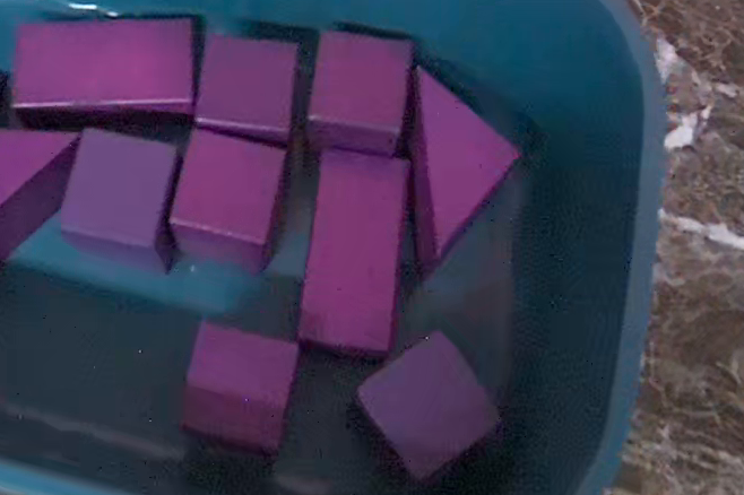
est. length of the purple brick at [352, 270] (inches): 2.3
grip width for the purple cube at [427, 406] (inches): 1.2
true width of the purple brick at [352, 270] (inches): 1.1
